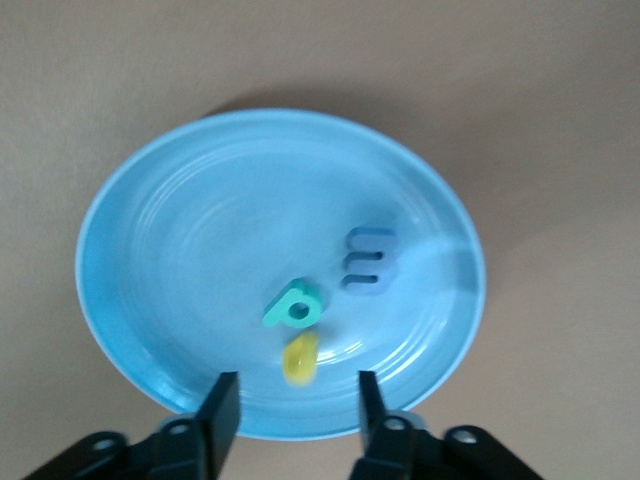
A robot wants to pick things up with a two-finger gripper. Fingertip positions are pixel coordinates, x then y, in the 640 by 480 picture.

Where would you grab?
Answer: [[266, 364], [333, 359]]

